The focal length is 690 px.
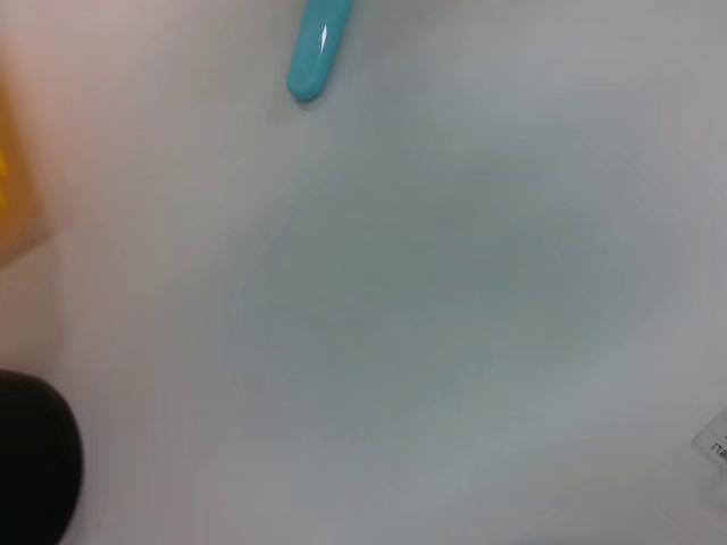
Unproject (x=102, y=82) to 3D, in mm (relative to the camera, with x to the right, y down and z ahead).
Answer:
(-110, -85, 304)

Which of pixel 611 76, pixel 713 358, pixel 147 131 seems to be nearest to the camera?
pixel 713 358

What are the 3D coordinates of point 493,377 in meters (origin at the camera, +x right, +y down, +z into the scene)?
(0.045, 0.033, 0.224)

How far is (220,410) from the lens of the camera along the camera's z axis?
0.819 feet

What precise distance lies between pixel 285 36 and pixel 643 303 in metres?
0.171

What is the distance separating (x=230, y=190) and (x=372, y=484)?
0.124 meters

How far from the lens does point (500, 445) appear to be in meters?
0.219

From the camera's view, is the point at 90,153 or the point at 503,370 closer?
the point at 503,370

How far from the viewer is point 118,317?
272 mm

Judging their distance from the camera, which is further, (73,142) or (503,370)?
(73,142)

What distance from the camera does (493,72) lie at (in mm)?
251

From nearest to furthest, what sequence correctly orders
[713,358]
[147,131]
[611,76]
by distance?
[713,358]
[611,76]
[147,131]

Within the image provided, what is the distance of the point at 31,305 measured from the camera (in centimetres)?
28.5

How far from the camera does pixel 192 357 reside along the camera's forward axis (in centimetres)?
25.8

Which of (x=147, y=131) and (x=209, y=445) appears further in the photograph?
(x=147, y=131)

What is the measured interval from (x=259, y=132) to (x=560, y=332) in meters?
0.138

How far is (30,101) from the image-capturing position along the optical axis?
314 millimetres

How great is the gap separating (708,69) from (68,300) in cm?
24.9

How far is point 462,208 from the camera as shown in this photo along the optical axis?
0.792 ft

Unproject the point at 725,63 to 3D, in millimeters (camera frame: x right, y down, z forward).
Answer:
(120, -70, 228)

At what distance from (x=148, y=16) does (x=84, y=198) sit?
0.085m

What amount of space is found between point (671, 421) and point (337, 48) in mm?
178

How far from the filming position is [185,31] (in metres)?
0.298
